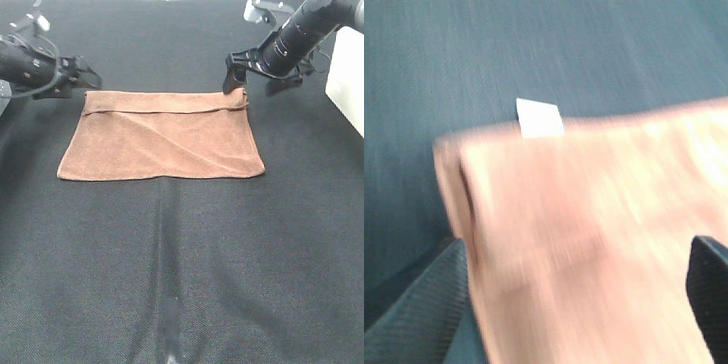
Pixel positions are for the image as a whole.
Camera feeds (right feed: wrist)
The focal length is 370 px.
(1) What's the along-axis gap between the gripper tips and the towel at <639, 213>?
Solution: approx. 9.5 cm
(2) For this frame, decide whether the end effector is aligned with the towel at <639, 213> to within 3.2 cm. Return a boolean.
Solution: false
